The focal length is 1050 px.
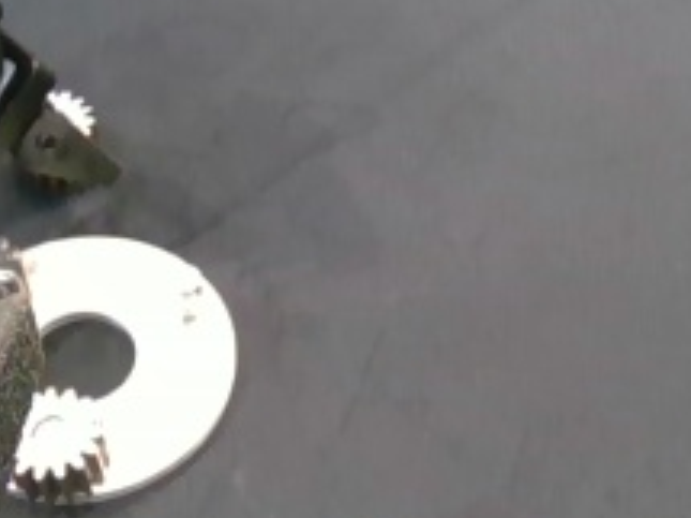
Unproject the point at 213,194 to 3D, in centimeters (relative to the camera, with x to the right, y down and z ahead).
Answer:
(-6.8, -3.2, 54.2)

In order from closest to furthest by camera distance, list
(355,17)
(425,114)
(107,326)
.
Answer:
(107,326)
(425,114)
(355,17)

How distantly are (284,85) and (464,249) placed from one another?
0.15 metres

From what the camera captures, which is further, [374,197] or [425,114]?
[425,114]

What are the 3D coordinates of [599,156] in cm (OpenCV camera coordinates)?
(13.6, -5.4, 57.1)

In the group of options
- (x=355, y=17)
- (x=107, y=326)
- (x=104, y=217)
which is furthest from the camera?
(x=355, y=17)

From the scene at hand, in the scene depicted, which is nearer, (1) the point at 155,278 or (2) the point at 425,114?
(1) the point at 155,278

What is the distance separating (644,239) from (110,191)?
27.3 cm

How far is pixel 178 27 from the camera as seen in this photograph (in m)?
0.62

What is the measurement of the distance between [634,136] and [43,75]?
1.019 feet

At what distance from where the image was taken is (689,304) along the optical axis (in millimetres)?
513

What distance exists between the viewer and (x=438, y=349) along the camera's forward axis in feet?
1.60

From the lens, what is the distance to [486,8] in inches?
25.33

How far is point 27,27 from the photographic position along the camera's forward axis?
61.6cm

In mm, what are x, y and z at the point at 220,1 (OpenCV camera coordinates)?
(-74, -151, 637)

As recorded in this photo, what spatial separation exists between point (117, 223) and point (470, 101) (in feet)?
0.68

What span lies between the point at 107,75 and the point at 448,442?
0.29 m

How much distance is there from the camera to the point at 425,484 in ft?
1.46

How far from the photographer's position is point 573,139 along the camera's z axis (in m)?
0.58

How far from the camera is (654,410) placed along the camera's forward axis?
473 mm

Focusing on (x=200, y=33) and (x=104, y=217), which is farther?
(x=200, y=33)

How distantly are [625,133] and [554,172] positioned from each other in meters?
0.05

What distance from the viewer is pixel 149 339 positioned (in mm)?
478
